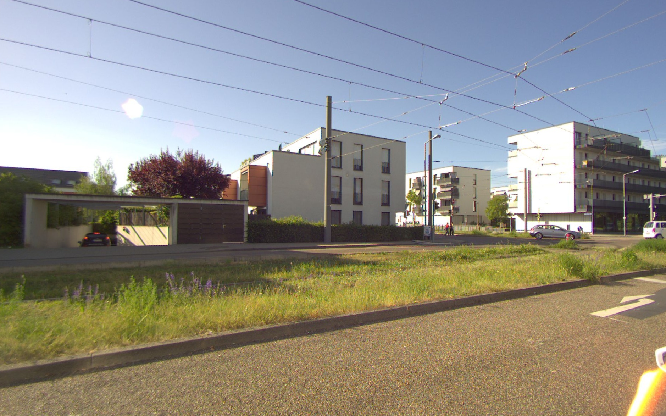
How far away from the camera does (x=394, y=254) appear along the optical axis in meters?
13.9

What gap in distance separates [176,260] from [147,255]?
108 inches

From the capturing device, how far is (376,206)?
3225cm

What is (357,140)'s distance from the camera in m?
31.2

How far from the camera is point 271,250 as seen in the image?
15952 mm

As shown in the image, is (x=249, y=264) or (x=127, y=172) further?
(x=127, y=172)

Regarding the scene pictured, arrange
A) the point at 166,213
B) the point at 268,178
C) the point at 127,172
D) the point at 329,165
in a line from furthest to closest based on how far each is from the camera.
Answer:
1. the point at 127,172
2. the point at 329,165
3. the point at 268,178
4. the point at 166,213

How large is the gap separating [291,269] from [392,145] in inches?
1009

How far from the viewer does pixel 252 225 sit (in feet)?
72.6

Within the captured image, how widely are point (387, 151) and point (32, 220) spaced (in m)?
26.3

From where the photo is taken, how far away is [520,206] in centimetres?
5972

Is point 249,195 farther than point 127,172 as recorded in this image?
No

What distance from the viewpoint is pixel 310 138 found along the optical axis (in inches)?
1206

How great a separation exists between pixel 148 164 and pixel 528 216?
58.6m

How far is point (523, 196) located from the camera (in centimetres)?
5879

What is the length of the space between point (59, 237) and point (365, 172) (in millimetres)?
23183

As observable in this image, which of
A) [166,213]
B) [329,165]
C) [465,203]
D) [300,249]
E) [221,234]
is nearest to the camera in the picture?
[300,249]

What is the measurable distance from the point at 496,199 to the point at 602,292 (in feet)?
211

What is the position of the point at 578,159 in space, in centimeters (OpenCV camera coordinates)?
(3808, -728, 5420)

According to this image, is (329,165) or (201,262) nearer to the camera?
(201,262)

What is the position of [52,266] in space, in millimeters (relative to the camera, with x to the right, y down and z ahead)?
(-7913, 1596, 9858)

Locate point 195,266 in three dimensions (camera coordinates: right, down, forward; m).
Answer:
(-4.01, 1.65, 10.18)

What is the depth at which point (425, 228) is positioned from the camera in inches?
1215
